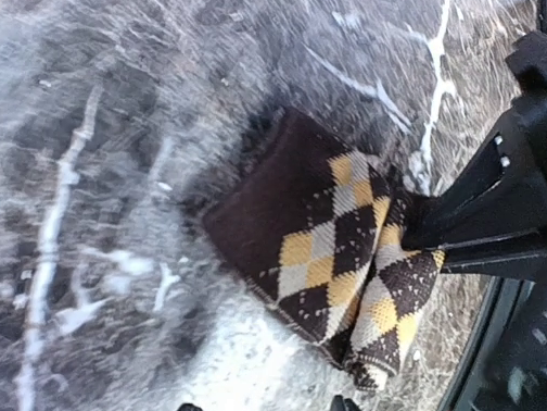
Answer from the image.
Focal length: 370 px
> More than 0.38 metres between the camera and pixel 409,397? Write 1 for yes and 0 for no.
0
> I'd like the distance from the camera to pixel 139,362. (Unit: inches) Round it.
Around 5 inches.
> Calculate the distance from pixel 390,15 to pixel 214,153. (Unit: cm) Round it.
Somewhere around 14 centimetres.
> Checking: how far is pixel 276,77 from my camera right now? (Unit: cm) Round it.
Close to 16 centimetres.
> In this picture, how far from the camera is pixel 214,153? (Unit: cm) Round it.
Approximately 15 centimetres.
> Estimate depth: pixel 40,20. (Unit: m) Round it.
0.12 metres from the camera.
